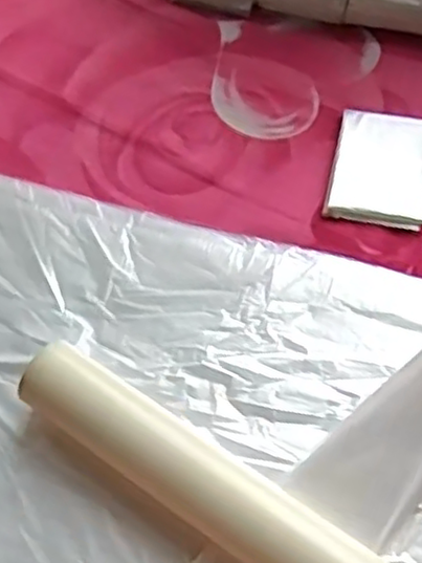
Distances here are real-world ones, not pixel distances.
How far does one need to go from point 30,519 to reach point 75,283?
13.9 cm

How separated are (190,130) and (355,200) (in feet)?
0.41

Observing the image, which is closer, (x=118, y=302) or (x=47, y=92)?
(x=118, y=302)

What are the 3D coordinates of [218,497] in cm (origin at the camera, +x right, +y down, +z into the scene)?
(0.4, 10.5, 34.3)

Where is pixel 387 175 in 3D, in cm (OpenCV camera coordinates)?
(11.2, -6.6, 45.3)

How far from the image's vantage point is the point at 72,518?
0.37 meters

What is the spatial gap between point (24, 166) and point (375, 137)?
233 millimetres

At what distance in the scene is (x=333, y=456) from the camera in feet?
1.20

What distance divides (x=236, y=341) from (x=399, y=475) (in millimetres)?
117

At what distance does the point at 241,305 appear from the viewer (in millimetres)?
420

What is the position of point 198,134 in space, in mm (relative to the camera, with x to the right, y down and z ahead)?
(-8, -99, 492)

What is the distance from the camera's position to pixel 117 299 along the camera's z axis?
0.43m

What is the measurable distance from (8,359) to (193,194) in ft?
0.51

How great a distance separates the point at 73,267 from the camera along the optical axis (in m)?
0.44

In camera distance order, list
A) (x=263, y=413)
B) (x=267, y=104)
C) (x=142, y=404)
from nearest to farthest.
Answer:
(x=142, y=404) < (x=263, y=413) < (x=267, y=104)

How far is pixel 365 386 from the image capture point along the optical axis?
1.294 feet

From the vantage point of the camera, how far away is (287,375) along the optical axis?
15.76 inches

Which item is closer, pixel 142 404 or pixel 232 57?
pixel 142 404

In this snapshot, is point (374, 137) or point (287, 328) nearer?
point (287, 328)

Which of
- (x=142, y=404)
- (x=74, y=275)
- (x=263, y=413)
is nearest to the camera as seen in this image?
(x=142, y=404)

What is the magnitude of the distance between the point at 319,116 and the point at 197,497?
274 millimetres

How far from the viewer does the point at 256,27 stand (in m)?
0.53

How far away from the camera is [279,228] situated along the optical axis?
450mm
